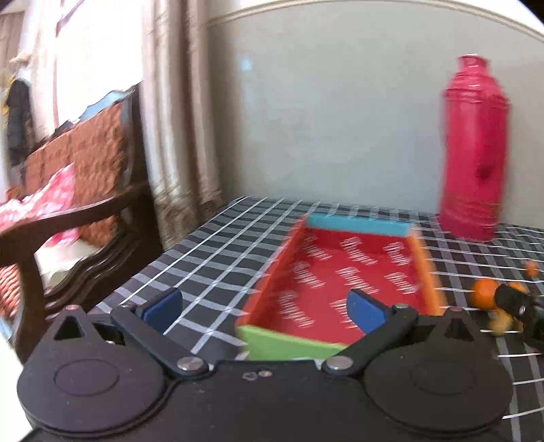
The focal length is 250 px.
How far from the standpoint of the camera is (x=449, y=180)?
0.393 metres

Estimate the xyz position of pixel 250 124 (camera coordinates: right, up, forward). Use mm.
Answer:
(-43, 278, 622)

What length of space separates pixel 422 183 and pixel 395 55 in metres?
0.304

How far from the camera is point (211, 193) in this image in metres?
0.658

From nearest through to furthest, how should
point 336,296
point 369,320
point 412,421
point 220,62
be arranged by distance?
point 412,421
point 369,320
point 336,296
point 220,62

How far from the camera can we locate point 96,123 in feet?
2.258

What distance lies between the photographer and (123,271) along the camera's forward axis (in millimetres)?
629

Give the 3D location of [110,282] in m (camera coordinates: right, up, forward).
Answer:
(-0.426, -0.140, 0.588)

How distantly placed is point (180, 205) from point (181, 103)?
0.852 feet

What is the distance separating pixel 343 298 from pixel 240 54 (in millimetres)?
630

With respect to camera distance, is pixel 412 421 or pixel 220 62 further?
pixel 220 62

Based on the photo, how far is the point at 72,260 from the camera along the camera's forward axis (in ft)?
1.884

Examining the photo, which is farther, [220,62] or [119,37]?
[119,37]

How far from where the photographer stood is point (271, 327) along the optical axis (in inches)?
9.65

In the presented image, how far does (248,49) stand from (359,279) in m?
0.609

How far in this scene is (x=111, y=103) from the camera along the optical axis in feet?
2.224

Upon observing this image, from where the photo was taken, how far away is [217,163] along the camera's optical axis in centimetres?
65.1

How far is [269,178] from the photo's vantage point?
0.658 meters

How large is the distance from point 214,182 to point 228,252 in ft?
1.017

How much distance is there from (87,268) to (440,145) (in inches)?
36.74

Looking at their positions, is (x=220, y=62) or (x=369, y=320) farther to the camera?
(x=220, y=62)

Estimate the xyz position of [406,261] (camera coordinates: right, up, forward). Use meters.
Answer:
(0.204, -0.045, 0.329)

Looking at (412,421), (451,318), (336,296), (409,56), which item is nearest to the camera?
(412,421)
